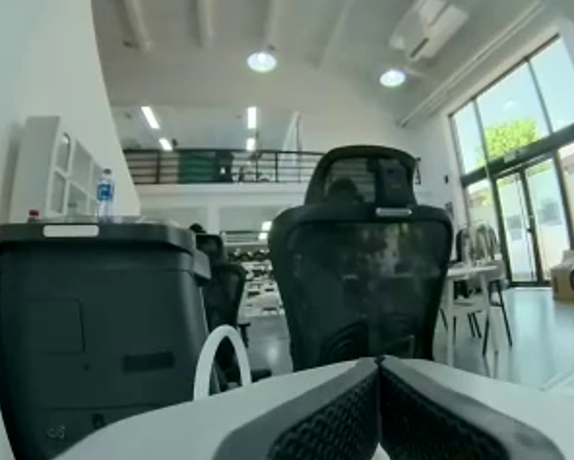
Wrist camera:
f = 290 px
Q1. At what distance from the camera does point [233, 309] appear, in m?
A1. Approximately 1.52 m.

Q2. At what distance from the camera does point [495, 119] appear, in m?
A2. Approximately 4.70 m.

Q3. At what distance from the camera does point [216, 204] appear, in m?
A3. Approximately 5.96 m.

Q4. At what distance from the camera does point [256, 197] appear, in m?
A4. Approximately 6.12 m.

